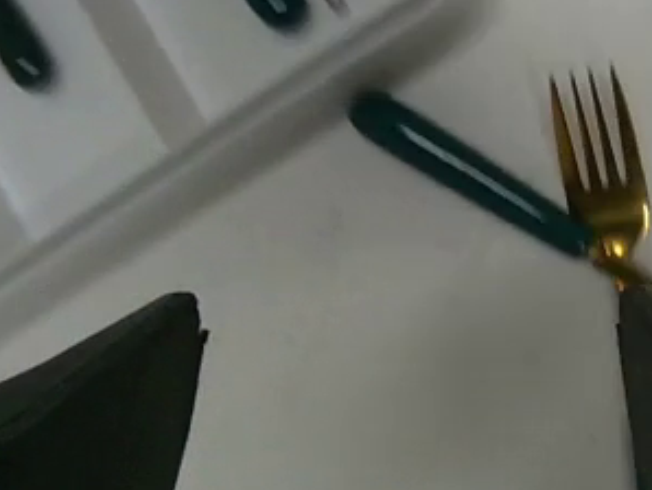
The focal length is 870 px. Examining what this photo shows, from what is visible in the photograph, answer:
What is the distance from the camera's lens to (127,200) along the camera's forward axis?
29.1cm

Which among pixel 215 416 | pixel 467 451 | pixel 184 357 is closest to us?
pixel 184 357

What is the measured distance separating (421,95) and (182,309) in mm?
133

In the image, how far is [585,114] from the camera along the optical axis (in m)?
0.239

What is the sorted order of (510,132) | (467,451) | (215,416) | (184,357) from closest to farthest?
(184,357) < (510,132) < (467,451) < (215,416)

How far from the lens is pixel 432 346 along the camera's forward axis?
0.891 feet

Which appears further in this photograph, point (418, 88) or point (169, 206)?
point (169, 206)

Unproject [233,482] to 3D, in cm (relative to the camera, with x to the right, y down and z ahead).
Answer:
(-3.1, 8.1, 30.6)

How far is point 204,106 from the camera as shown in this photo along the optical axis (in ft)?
0.890

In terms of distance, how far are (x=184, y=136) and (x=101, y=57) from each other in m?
0.036

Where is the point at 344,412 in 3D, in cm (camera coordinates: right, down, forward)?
(0.7, 5.4, 28.7)

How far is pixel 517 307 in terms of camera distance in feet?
0.852

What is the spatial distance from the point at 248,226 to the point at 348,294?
0.039m

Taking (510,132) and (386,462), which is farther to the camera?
(386,462)

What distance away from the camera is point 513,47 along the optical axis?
242mm

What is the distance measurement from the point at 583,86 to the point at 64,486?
184 mm

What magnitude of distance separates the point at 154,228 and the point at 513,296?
0.391 feet

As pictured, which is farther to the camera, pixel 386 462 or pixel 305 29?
pixel 386 462

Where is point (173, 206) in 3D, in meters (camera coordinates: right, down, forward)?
(-0.048, -0.013, 0.289)

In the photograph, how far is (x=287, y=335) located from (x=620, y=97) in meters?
0.129

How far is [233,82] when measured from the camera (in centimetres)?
26.6

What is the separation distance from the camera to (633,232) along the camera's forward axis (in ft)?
0.792

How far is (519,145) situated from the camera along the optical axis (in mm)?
247
